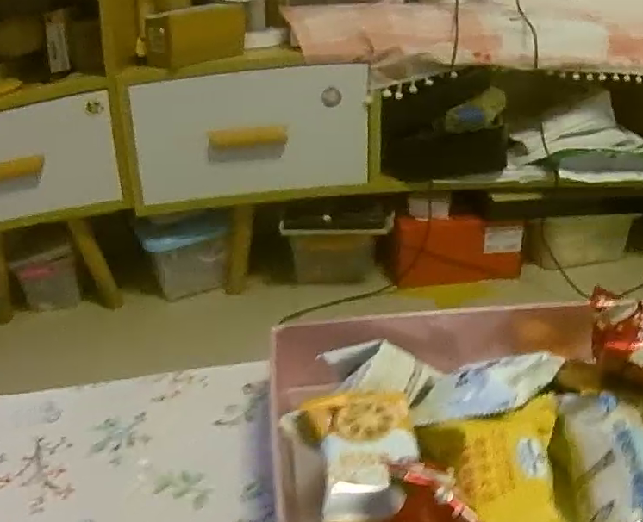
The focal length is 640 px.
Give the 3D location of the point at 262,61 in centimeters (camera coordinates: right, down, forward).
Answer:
(-9.5, -30.2, 94.1)

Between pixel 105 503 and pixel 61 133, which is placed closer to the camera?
pixel 105 503

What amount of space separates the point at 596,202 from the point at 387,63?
0.463 meters

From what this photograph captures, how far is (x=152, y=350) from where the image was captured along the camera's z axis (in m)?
1.010

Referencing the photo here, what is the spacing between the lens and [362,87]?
964 mm

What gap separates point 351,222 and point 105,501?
0.799 metres

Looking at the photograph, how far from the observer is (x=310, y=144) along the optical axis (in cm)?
100.1

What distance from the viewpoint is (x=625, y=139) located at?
1.039 meters

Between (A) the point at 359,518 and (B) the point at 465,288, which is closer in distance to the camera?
(A) the point at 359,518

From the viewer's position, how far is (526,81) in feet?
3.523

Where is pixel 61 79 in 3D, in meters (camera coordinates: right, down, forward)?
(-0.428, -0.311, 0.974)

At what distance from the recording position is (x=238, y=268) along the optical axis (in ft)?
3.670

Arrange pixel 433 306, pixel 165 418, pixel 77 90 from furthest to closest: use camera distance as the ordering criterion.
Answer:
pixel 433 306 > pixel 77 90 > pixel 165 418

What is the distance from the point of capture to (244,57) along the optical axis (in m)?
0.962

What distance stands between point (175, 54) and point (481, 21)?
479 mm

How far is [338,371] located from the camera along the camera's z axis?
0.320m

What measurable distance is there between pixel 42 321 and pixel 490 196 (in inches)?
32.39

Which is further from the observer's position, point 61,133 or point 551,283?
point 551,283

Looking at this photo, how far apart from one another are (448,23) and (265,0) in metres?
0.327

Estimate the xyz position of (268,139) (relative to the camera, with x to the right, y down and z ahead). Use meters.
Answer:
(-0.085, -0.189, 0.992)

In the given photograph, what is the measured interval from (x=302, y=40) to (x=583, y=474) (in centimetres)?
84.4

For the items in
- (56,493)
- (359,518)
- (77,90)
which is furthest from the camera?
(77,90)

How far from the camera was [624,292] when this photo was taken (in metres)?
1.017
